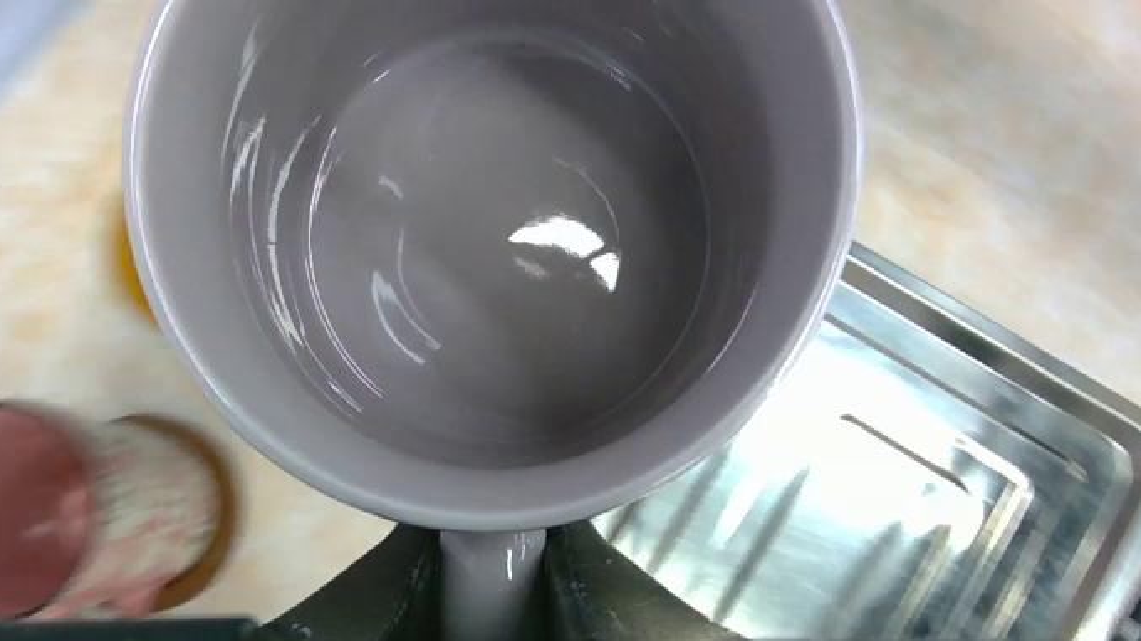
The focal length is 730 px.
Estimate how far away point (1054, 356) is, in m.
0.408
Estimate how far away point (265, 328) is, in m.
0.116
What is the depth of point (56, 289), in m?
0.428
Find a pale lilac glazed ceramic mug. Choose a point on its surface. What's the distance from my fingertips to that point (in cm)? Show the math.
Where the fingertips would meet: at (497, 497), depth ≈ 14.9 cm
Pale lilac glazed ceramic mug: at (492, 205), depth ≈ 13.7 cm
Ahead = object depth − fingertip depth = 13.7 − 14.9 = -1.2 cm
Right of the fingertips ≈ -0.1 cm
Down from the fingertips ≈ -5.7 cm
Straight-line distance = √(ahead² + right² + down²) = √((-1.2)² + (-0.1)² + (-5.7)²) = 5.8 cm
